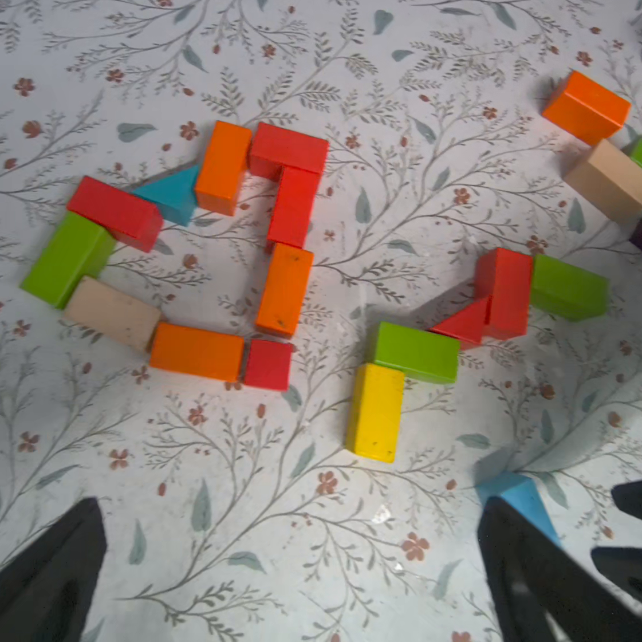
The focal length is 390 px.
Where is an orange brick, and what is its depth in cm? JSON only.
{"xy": [589, 110], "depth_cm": 33.9}
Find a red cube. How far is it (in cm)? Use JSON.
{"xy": [268, 354], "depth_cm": 26.3}
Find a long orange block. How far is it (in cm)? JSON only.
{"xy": [291, 261], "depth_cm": 27.9}
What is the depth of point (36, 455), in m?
0.26
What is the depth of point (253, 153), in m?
0.30
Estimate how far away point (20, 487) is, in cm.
25.7
